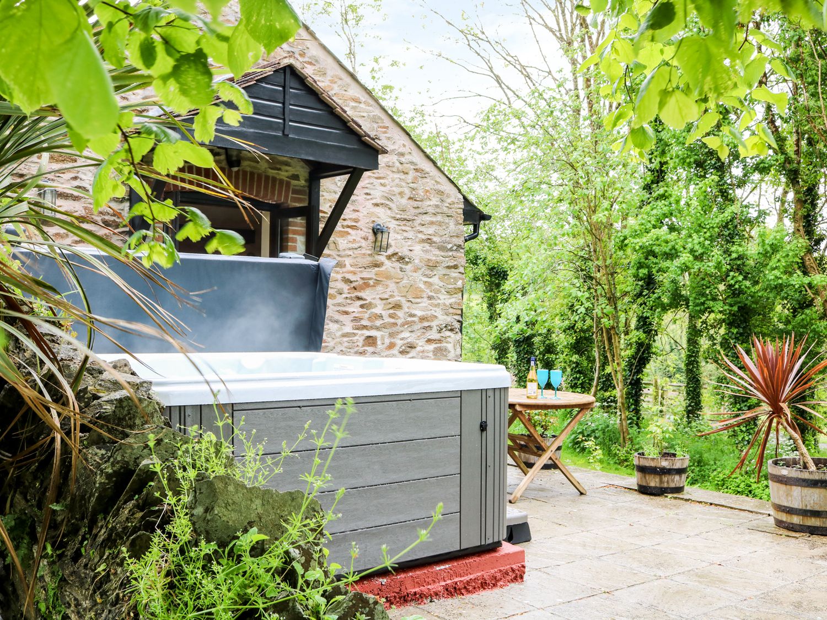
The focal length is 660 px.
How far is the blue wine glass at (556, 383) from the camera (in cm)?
514.1
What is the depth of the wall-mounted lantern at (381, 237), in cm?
587.5
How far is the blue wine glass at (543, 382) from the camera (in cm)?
524.2
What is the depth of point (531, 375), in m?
4.980
